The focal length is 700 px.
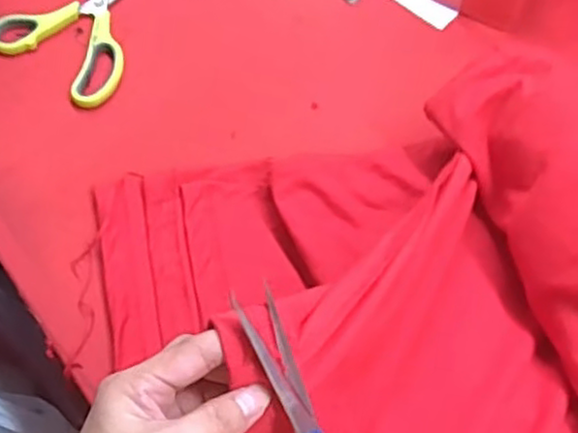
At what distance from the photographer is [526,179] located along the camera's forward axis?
467 millimetres

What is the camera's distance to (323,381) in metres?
0.346

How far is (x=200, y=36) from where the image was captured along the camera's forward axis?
0.613 metres

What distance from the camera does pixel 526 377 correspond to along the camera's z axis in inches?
18.40

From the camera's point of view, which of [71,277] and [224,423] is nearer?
[224,423]

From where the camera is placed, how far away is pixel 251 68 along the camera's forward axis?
1.973ft

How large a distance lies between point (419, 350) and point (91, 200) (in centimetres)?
26.6

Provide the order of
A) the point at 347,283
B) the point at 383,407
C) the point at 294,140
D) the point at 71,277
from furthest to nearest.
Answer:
the point at 294,140
the point at 71,277
the point at 383,407
the point at 347,283

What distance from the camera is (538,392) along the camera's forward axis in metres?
0.463

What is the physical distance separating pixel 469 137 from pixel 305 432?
0.842 ft

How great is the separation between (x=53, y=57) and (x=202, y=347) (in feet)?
1.252

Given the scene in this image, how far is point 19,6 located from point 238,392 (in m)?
0.464

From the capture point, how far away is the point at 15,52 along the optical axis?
23.34 inches

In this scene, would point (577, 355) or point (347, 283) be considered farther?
point (577, 355)

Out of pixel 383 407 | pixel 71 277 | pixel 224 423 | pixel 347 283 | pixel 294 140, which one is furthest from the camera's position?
pixel 294 140

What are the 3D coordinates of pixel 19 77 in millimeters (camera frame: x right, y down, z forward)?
(-226, -116, 585)

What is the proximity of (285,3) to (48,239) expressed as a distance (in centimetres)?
29.2

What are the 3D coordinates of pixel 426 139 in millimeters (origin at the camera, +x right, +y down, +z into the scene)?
(103, -56, 557)

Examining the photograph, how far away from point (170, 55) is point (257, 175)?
145mm

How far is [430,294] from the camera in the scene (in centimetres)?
46.7

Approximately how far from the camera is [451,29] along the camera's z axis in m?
0.629

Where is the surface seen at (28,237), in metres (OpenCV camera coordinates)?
(-0.196, 0.016, 0.511)

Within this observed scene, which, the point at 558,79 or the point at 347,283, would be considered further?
the point at 558,79
